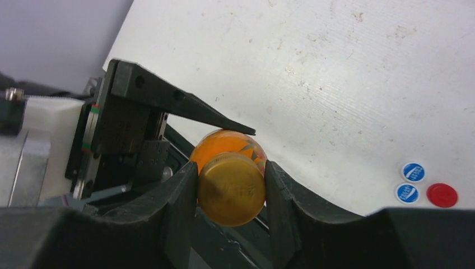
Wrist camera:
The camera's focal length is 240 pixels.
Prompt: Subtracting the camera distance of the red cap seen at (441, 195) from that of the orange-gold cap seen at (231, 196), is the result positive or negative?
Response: negative

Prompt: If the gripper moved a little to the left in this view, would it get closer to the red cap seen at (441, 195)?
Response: no

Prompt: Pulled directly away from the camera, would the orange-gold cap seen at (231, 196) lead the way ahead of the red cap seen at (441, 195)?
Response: no

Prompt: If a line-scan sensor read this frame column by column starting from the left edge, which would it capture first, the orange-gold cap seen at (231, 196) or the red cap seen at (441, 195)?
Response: the orange-gold cap

